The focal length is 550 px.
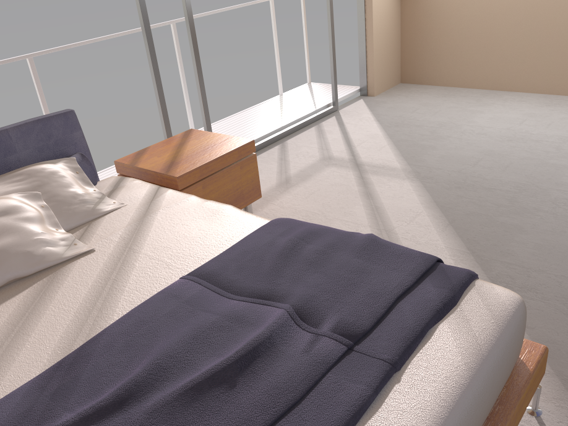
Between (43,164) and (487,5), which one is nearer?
(43,164)

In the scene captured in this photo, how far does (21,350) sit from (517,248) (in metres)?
2.46

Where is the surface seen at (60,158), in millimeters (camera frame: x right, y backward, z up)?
(-1166, -2850, 284)

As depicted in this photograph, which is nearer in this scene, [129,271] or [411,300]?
[411,300]

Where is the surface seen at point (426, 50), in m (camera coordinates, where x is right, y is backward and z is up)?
(1.53, -5.96, 1.75)

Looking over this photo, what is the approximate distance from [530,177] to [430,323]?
100 inches

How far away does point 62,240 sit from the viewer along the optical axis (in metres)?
2.28

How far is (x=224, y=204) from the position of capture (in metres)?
2.53

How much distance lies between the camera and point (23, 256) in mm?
2097

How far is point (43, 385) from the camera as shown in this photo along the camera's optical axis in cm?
153

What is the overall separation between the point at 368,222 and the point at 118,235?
164cm

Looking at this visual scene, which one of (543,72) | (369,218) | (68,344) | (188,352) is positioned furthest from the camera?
(543,72)

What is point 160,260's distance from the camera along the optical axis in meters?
2.12

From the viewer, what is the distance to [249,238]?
2.19 meters

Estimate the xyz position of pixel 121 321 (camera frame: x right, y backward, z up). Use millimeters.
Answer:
(-530, -1776, -353)

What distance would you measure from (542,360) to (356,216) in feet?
5.89

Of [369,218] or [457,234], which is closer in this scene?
[457,234]

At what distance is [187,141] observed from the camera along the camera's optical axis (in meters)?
3.41

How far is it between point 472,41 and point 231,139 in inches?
135

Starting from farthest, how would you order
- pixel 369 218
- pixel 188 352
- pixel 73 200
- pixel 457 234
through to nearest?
pixel 369 218 > pixel 457 234 > pixel 73 200 > pixel 188 352

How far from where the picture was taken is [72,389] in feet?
4.87

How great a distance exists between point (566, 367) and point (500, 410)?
718 millimetres

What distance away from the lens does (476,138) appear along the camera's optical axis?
4522 mm
